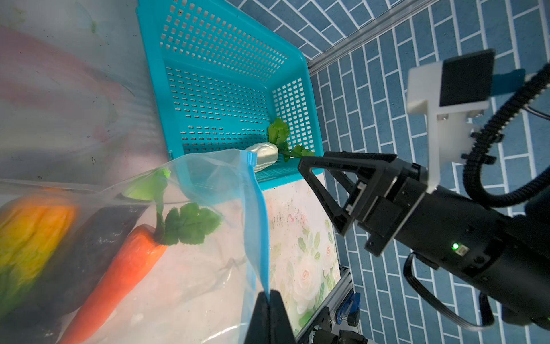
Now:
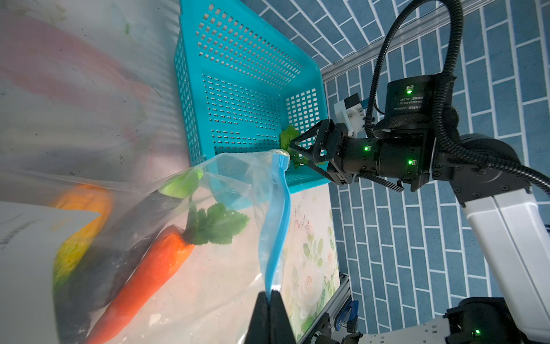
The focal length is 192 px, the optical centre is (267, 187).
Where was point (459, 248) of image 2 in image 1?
hidden
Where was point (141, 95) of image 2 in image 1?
[112, 95]
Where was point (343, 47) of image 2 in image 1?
[332, 33]
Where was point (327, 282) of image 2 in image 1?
[326, 276]
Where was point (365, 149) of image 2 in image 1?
moved
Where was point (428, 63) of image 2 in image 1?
[421, 44]
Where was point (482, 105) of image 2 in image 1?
hidden
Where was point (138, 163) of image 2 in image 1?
[112, 164]
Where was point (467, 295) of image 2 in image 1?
hidden
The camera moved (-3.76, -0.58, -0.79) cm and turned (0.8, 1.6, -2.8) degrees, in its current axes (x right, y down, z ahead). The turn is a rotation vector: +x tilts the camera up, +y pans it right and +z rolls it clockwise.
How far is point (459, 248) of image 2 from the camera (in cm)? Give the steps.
Same point in image 1: hidden, so can't triangulate
Depth ≈ 54.7 cm
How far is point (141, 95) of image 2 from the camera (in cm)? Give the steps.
Same point in image 1: (112, 95)
Lens distortion: small, but non-square pixels can throw off triangulation
Depth ≈ 26.1 cm
